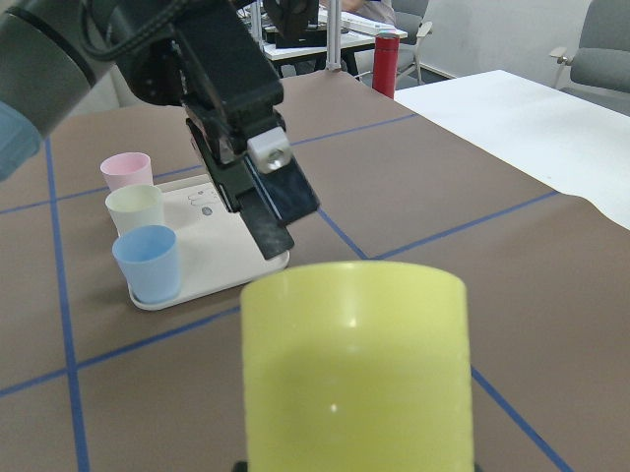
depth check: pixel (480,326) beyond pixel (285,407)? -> yep
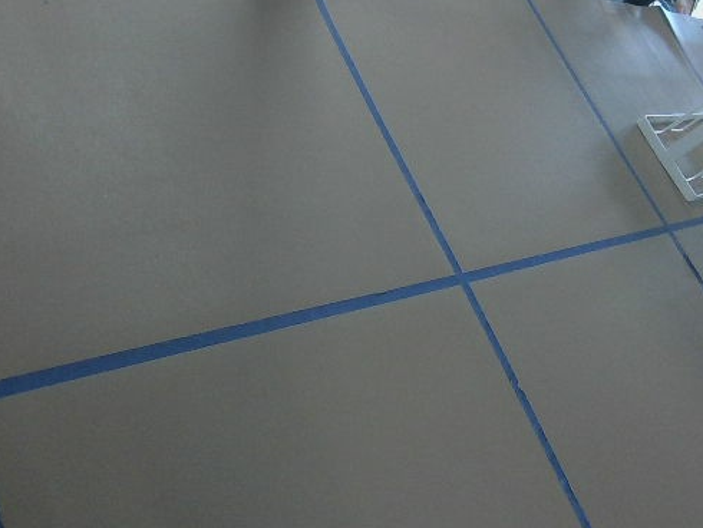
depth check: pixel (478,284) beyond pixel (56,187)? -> yep
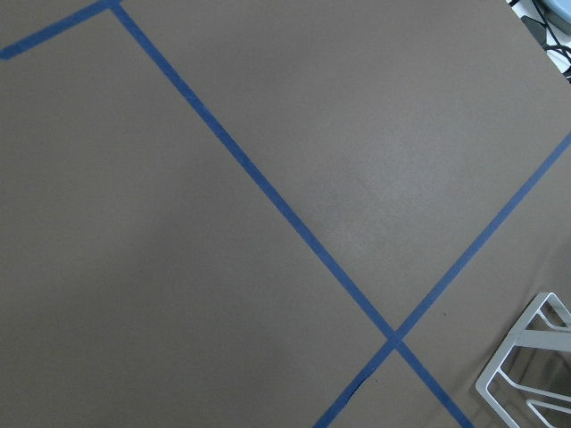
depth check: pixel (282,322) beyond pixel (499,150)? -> nope
